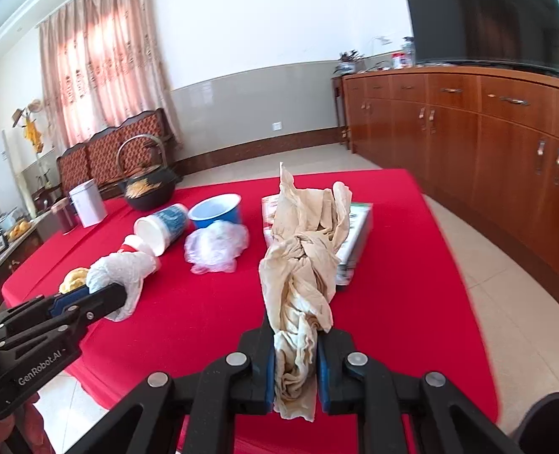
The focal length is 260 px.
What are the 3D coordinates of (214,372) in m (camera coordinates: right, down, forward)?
(-0.021, 0.045, 0.070)

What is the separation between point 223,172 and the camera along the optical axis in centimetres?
255.0

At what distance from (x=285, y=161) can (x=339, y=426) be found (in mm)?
2464

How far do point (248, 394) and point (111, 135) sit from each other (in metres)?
3.046

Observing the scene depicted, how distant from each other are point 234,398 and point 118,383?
0.222 metres

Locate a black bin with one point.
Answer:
(555, 436)

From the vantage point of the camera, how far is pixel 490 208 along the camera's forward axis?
0.849m

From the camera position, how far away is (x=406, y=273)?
0.250 meters

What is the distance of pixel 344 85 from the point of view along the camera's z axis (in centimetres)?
205.3

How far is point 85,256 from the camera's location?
0.462 m

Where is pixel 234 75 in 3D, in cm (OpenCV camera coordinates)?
(-48.3, -157.9, 232.9)

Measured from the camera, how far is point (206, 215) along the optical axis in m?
0.404

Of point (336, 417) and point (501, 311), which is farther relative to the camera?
point (501, 311)

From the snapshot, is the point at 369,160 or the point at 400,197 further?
the point at 369,160

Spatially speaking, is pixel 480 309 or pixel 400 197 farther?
pixel 480 309

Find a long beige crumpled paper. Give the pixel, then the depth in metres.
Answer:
(303, 264), 0.102 metres

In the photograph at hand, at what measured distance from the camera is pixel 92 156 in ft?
7.463

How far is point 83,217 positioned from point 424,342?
33.74 inches

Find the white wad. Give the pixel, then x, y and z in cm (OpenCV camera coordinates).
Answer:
[123,274], at (-11.4, 3.3, 16.0)

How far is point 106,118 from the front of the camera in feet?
7.427
